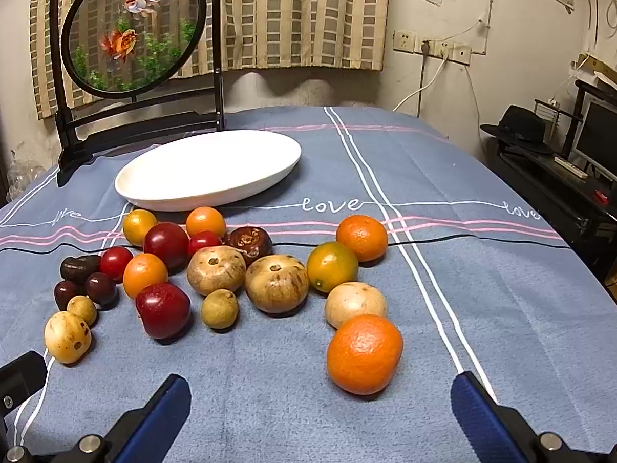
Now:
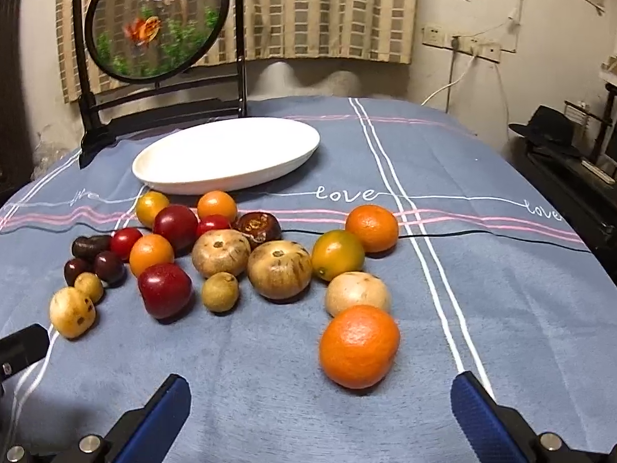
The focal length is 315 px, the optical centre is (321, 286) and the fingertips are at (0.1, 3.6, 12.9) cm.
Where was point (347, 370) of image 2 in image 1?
[357, 378]
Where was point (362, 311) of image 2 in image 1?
[366, 321]
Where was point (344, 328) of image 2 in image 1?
[352, 338]
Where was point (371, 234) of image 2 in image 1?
[363, 244]
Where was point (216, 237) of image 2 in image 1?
[210, 254]
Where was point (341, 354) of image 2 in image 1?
[350, 363]
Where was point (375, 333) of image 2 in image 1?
[382, 341]
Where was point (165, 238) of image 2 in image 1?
[157, 257]
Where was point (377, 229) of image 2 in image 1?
[367, 239]
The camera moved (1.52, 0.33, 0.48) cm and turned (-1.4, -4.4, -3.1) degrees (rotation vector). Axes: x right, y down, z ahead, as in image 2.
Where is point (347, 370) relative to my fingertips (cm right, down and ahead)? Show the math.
Same point in image 1: (357, 378)
Lens distortion: small
Without the rotation = (357, 378) rotated by (1.4, 4.4, 3.1) degrees = (377, 373)
Disparity in x = 377 − 347 = 30 px
Pixels from centre = 377 − 321 = 56 px
Depth = (focal length × move right − pixels from centre × move ahead) / disparity = (315 × 1.52 − 56 × 0.48) / 30 = (478.8 − 26.88) / 30 = 451.92 / 30 = 15.1 cm
Right of the camera = (x − centre x) × depth / focal length = (347 − 321) × 15.1 / 315 = 1.2 cm
Down from the camera = (y − centre y) × depth / focal length = (370 − 286) × 15.1 / 315 = 4.0 cm
From the fingertips = (right, down, depth) − fingertips = (1.2, 4.0, 15.1) − (0.1, 3.6, 12.9) = (1.1, 0.4, 2.2) cm
Between the fingers? no
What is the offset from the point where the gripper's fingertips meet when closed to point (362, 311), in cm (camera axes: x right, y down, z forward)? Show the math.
Same point in image 1: (366, 321)
Lens distortion: small
Without the rotation = (366, 321) rotated by (1.4, 4.4, 3.1) degrees = (389, 317)
Disparity in x = 389 − 362 = 27 px
Pixels from centre = 389 − 321 = 68 px
Depth = (focal length × move right − pixels from centre × move ahead) / disparity = (315 × 1.52 − 68 × 0.48) / 27 = (478.8 − 32.64) / 27 = 446.16 / 27 = 16.5 cm
Right of the camera = (x − centre x) × depth / focal length = (362 − 321) × 16.5 / 315 = 2.1 cm
Down from the camera = (y − centre y) × depth / focal length = (311 − 286) × 16.5 / 315 = 1.3 cm
From the fingertips = (right, down, depth) − fingertips = (2.1, 1.3, 16.5) − (0.1, 3.6, 12.9) = (2.0, -2.3, 3.6) cm
Between the fingers? no
